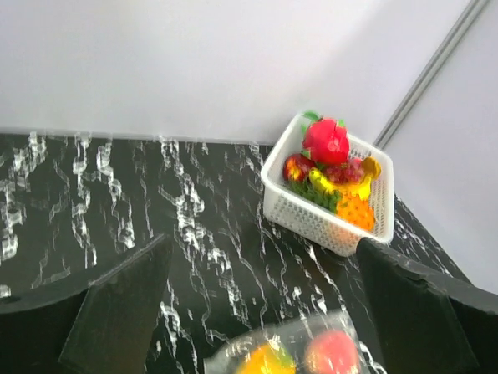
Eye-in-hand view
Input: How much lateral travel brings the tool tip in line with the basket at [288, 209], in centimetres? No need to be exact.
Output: right: 4
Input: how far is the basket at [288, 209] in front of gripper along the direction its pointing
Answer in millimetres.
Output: 296
